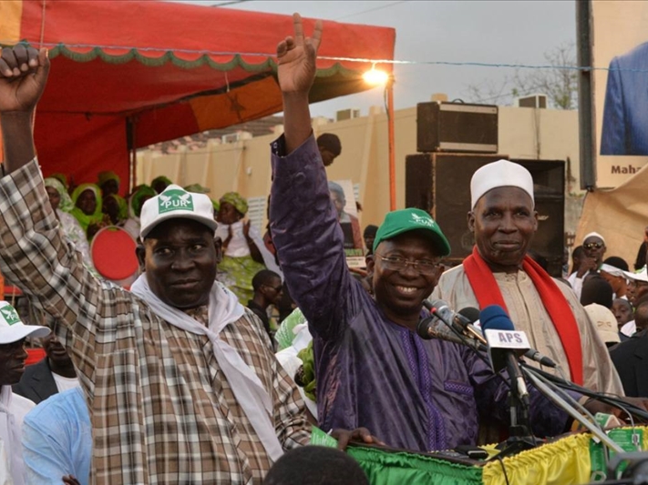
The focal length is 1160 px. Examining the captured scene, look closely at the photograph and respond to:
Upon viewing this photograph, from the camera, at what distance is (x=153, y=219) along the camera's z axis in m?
4.01

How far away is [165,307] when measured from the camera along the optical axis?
3.93 metres

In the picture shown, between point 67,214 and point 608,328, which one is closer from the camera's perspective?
point 608,328

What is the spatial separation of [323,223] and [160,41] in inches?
282

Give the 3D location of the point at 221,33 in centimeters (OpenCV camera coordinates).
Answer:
(-96, -197, 1096)

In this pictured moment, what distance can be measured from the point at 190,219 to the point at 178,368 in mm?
553

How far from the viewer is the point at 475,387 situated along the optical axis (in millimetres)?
4126

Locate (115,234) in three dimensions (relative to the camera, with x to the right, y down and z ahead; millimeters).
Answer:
(-2114, -83, 11794)

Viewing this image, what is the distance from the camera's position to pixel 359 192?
29189mm

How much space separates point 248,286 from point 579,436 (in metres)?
8.63

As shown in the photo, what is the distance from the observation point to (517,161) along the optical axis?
12.6 m

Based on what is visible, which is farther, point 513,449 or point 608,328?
point 608,328

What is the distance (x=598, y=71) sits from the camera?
12535 millimetres

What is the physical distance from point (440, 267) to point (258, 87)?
34.5 ft

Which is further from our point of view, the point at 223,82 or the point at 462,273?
the point at 223,82

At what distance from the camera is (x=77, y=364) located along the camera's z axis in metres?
3.73

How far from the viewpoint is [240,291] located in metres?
11.7

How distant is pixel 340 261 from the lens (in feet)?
12.7

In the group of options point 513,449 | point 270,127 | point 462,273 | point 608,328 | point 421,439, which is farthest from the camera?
point 270,127

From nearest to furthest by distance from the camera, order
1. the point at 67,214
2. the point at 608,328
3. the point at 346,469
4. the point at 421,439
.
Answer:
the point at 346,469
the point at 421,439
the point at 608,328
the point at 67,214

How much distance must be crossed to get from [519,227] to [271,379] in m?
1.28

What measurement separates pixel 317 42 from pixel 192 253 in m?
0.85

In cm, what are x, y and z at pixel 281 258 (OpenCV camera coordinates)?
(-14, 5, 385)
